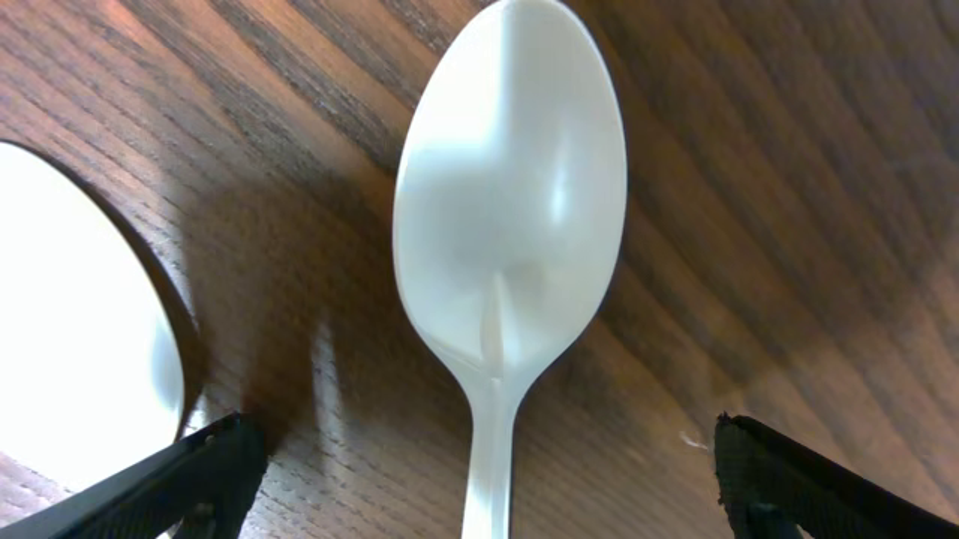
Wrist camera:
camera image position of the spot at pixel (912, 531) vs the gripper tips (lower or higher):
lower
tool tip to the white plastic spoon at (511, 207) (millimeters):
46
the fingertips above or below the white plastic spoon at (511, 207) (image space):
below
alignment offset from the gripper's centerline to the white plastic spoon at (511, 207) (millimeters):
6 right / 45 up
